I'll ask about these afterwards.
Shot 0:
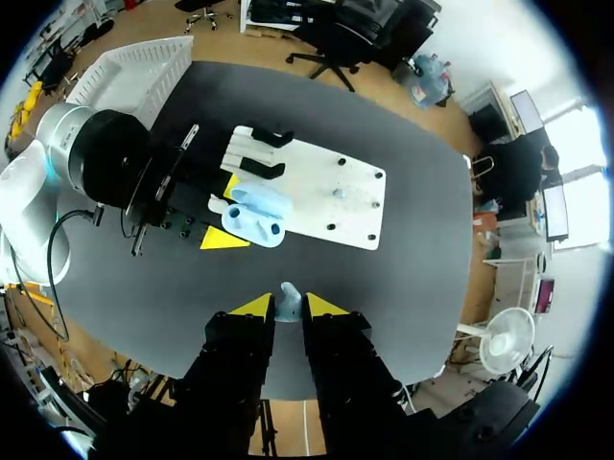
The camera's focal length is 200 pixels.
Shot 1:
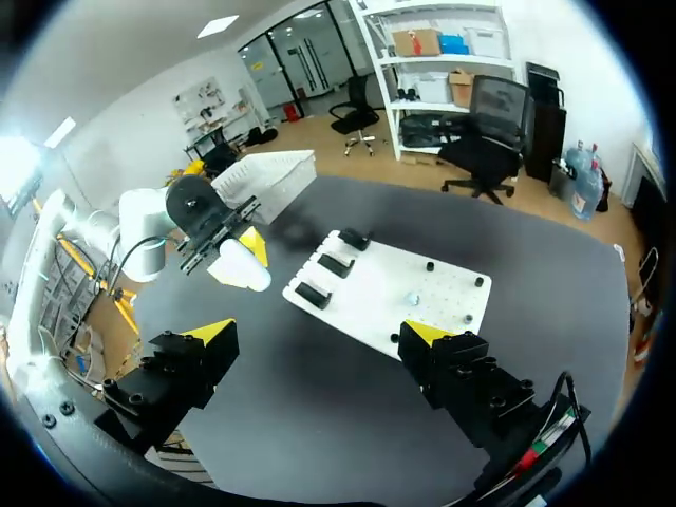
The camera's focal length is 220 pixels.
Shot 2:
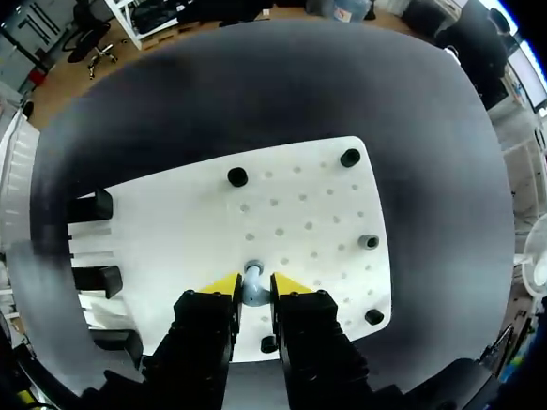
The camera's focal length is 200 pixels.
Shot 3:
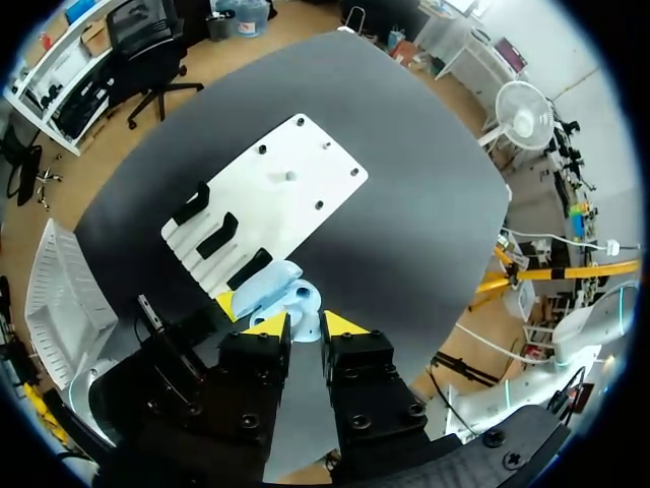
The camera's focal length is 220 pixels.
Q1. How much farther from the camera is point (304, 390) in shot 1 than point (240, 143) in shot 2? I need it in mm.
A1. 106 millimeters

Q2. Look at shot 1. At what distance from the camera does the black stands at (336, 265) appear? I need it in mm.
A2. about 347 millimeters

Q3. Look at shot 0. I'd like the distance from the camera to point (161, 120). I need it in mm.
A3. about 300 millimeters

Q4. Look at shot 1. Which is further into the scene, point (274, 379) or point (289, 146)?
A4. point (289, 146)

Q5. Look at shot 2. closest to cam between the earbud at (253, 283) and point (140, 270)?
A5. the earbud at (253, 283)

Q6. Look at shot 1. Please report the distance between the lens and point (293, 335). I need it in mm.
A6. about 317 millimeters

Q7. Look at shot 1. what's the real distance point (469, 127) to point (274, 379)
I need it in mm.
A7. about 1891 millimeters

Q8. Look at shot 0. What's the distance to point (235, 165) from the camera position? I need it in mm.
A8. about 313 millimeters

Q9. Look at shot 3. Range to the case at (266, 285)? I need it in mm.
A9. about 118 millimeters

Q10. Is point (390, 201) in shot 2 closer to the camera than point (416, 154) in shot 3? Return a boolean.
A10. true

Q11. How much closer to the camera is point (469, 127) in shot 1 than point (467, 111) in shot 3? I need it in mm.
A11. 245 millimeters

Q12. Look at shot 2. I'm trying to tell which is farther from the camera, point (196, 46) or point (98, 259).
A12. point (196, 46)

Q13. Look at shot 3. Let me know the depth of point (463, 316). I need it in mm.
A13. about 1122 millimeters

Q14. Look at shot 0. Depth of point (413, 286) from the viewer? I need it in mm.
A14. about 363 millimeters

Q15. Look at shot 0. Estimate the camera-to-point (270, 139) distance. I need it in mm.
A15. about 311 millimeters

